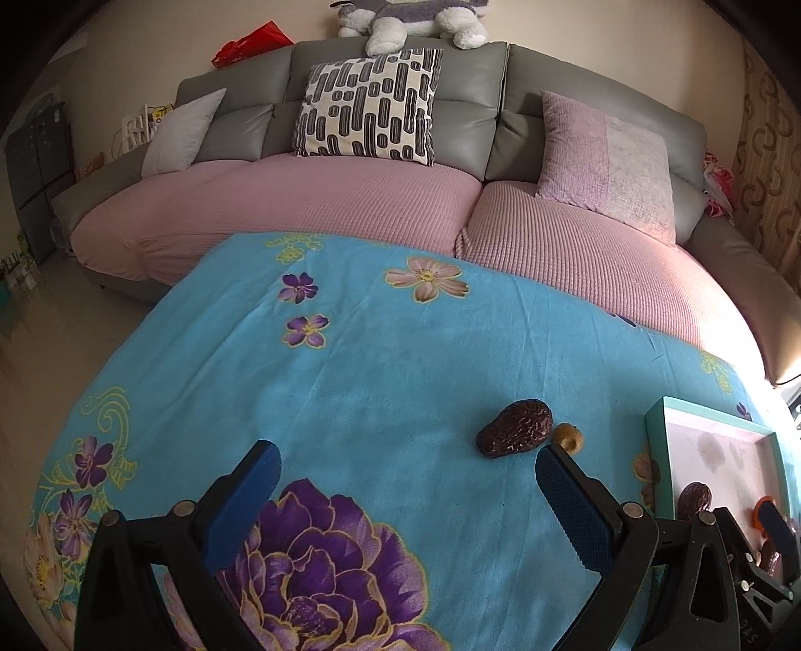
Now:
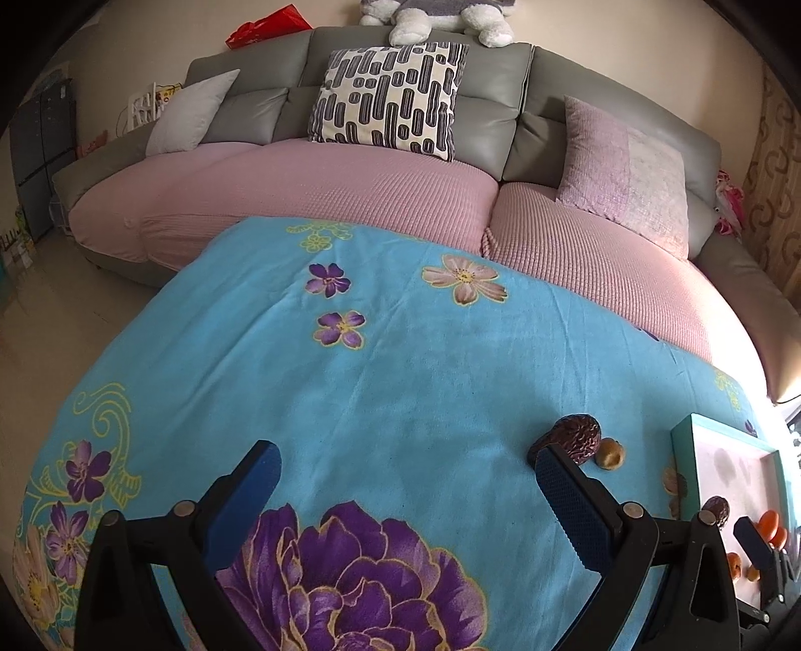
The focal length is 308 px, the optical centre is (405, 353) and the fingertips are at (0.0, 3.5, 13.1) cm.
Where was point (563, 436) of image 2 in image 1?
[508, 421]
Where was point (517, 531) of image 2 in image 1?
[461, 512]
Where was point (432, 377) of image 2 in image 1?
[385, 369]
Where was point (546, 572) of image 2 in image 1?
[491, 555]
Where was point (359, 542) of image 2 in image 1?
[310, 514]
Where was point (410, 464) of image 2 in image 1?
[359, 448]
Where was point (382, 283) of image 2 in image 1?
[346, 287]
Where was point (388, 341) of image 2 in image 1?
[347, 340]
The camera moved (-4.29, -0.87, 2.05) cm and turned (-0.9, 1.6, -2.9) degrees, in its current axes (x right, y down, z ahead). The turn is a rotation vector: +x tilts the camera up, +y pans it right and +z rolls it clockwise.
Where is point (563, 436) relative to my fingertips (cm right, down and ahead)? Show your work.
Match in image 1: (508, 421)
Lens distortion: too large to triangulate
Estimated depth ~ 18.1 cm
Right of the camera ~ 10.5 cm
Down from the camera ~ 5.6 cm
From the fingertips = (right, down, depth) - fingertips = (10.5, 5.6, 18.1) - (0.0, 3.5, 13.1) = (10.5, 2.1, 5.0) cm
If I closed now, would that point be between the fingertips? no
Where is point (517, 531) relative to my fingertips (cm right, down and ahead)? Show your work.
Match in image 1: (461, 512)
Lens distortion: too large to triangulate
Estimated depth ~ 15.6 cm
Right of the camera ~ 6.8 cm
Down from the camera ~ 10.8 cm
From the fingertips = (right, down, depth) - fingertips = (6.8, 10.8, 15.6) - (0.0, 3.5, 13.1) = (6.8, 7.3, 2.5) cm
If I closed now, would that point be between the fingertips? no
